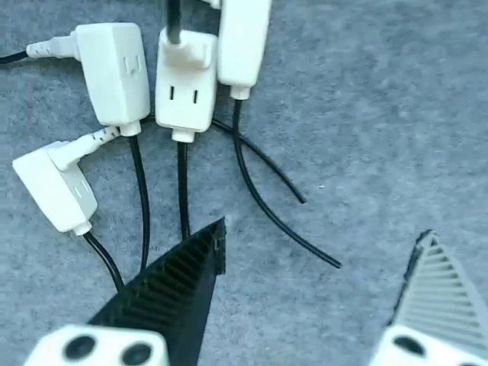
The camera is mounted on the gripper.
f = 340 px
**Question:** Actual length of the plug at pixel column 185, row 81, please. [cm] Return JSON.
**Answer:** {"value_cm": 5.5}

